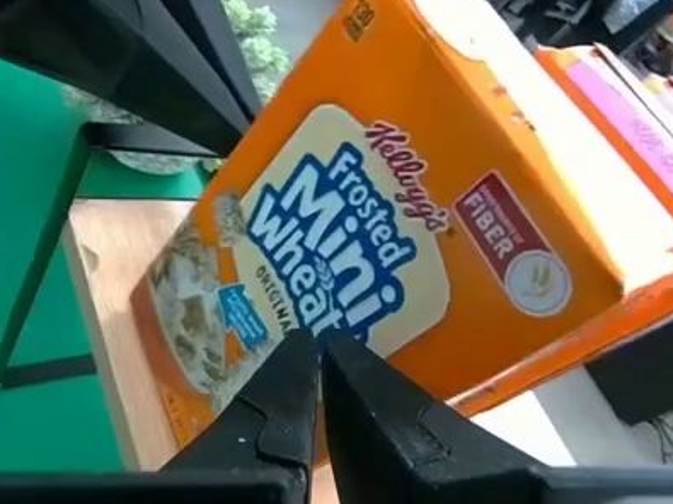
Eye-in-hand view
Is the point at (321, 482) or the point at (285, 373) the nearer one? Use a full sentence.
Comparing the point at (321, 482) and the point at (285, 373), the smaller distance from the camera belongs to the point at (285, 373).

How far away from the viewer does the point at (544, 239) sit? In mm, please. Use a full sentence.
The camera sees the point at (544, 239) at a depth of 84 millimeters.

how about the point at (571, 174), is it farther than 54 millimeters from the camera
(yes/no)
yes

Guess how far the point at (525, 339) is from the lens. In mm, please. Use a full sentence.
Relative to the camera, the point at (525, 339) sits at a depth of 87 millimeters.

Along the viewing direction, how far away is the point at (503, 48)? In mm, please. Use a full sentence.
Measured from the camera, the point at (503, 48) is 107 millimeters away.

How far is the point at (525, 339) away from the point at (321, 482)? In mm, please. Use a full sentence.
The distance separating the point at (525, 339) and the point at (321, 482) is roughly 112 millimeters.

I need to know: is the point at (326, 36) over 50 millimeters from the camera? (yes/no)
yes

